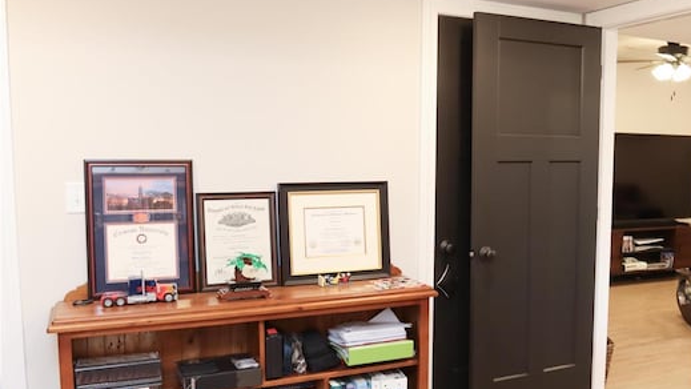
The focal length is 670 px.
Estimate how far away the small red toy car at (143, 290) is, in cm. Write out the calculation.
Endpoints: (99, 296), (178, 290)
True span ~ 30.1 cm
Apparent span = sqrt((178 - 99)**2 + (296 - 290)**2) = 79 px
Depth = focal length * true span / apparent span = 670 * 30.1 / 79 = 255.3 cm
